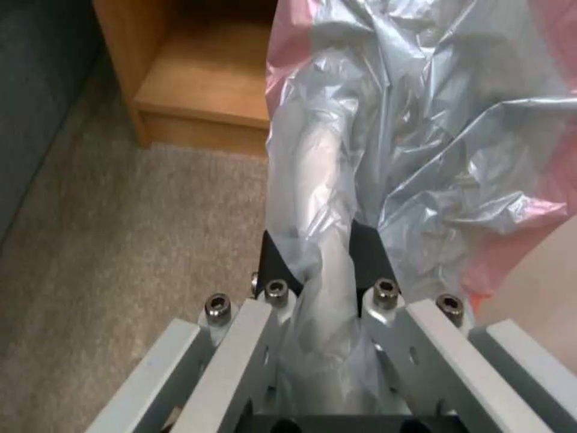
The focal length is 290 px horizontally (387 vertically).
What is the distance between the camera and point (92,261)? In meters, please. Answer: Roughly 0.370 meters from the viewpoint.
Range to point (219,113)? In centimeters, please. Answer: 41.7 centimeters from the camera.
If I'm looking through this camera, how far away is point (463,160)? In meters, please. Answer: About 0.143 meters.
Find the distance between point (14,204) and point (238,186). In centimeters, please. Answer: Approximately 28.5 centimeters.
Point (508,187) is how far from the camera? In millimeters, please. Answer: Maybe 141 millimeters.
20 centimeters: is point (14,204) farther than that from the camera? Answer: yes
